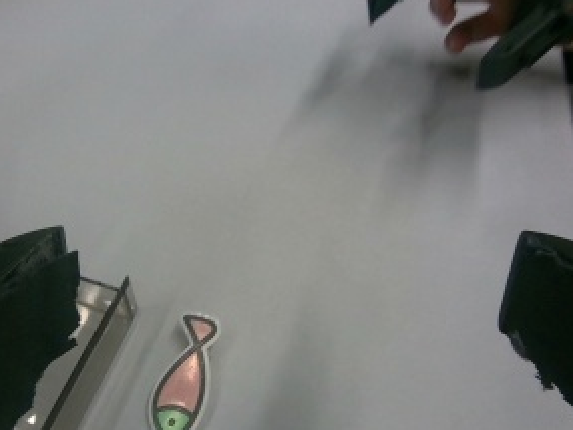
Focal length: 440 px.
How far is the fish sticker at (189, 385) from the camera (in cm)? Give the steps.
Real size ≈ 2.1 cm
Opposite edges: (161, 376), (207, 391)
Apparent size = sqrt((207 - 161)^2 + (391 - 376)^2) = 48 px
Depth = focal length * real size / apparent size = 440 * 2.1 / 48 = 19.2 cm
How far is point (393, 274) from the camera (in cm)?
22.8
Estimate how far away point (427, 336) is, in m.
0.21
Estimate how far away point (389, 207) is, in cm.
25.7
